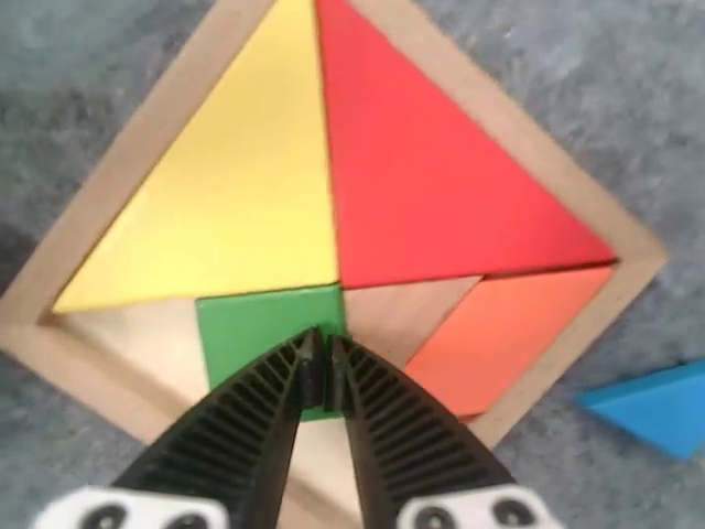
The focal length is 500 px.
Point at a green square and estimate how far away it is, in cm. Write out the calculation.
Position in the image: (259, 331)
Endpoints: (202, 344), (343, 317)
Size in pixels = √((343 - 202)² + (344 - 317)²) = 144 px
True size ≈ 3.5 cm
Distance from the camera = focal length · true size / size in pixels = 500 · 3.5 / 144 = 12.2 cm
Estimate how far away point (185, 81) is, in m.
0.109
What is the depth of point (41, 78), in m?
0.114
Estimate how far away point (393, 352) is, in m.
0.123
